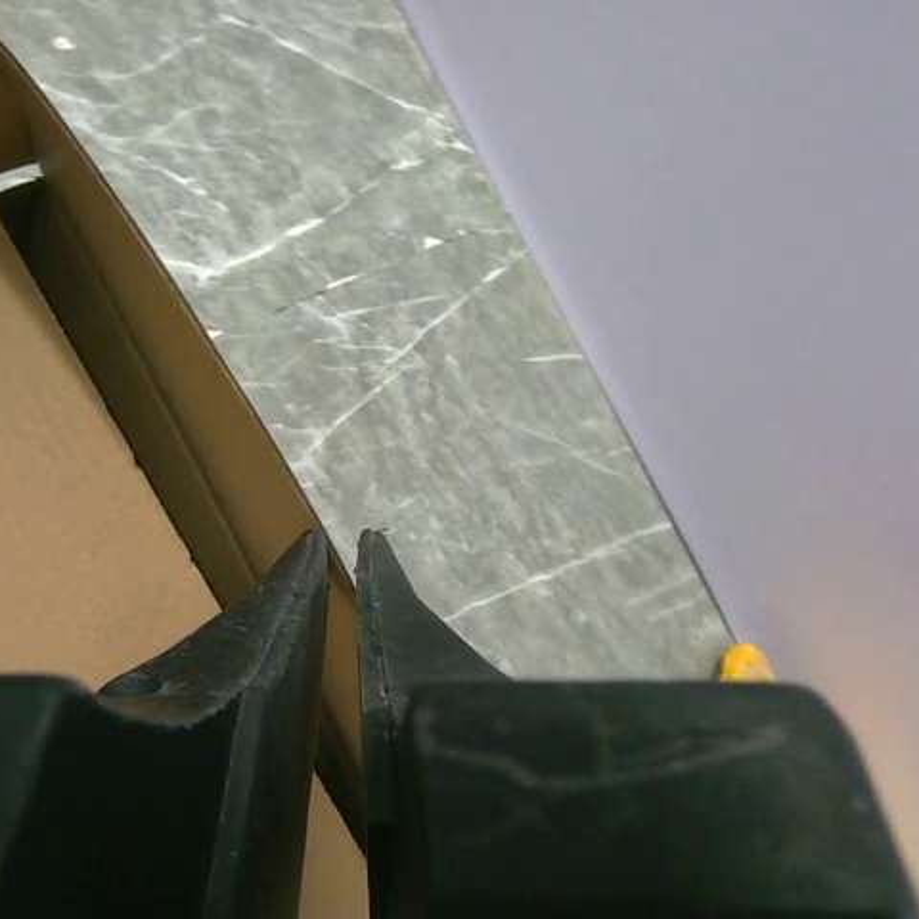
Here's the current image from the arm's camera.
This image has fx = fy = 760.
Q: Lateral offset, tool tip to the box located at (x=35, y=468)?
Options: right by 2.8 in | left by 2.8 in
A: left by 2.8 in
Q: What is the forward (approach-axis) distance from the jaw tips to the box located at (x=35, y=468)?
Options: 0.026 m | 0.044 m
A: 0.026 m
